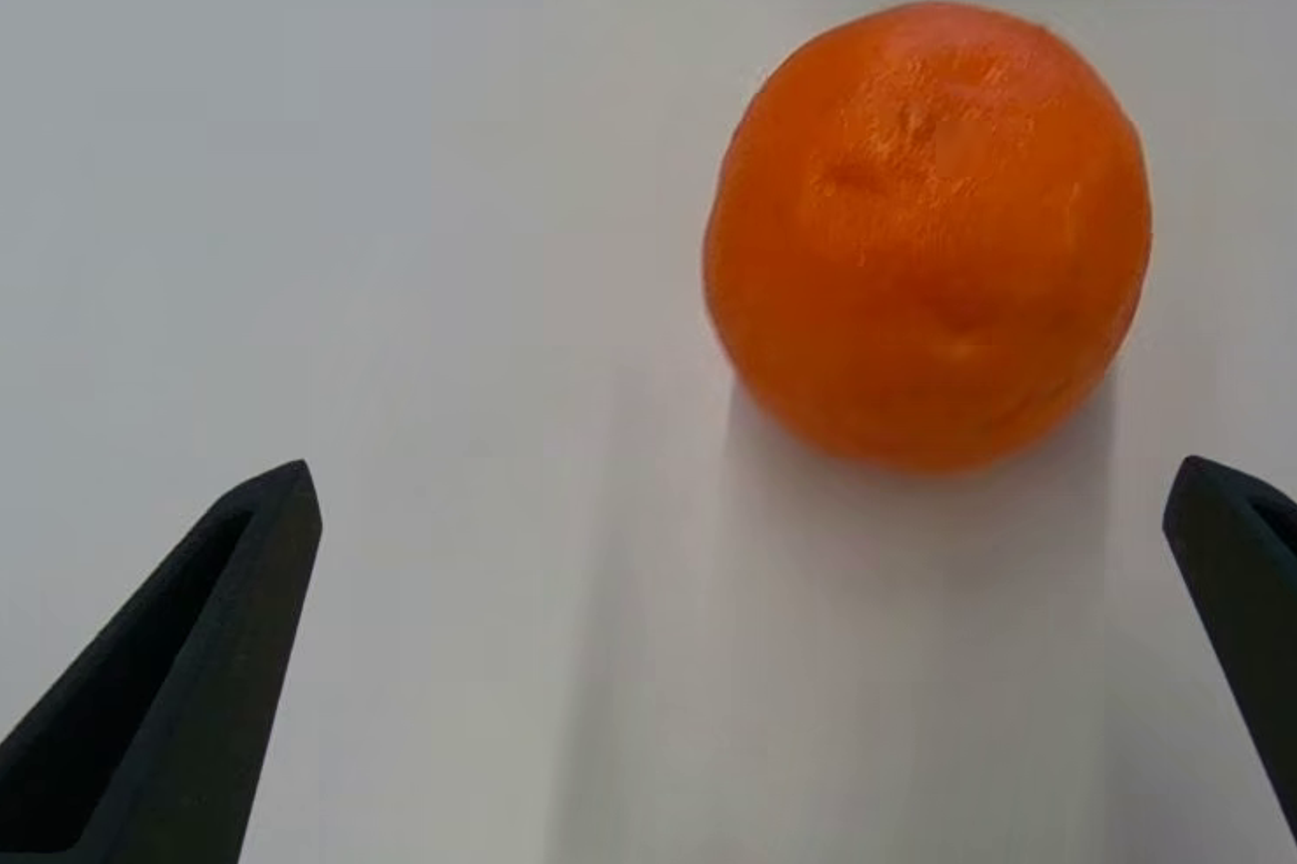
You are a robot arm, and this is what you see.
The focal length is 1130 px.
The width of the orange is 7 cm.
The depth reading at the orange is 16 cm.
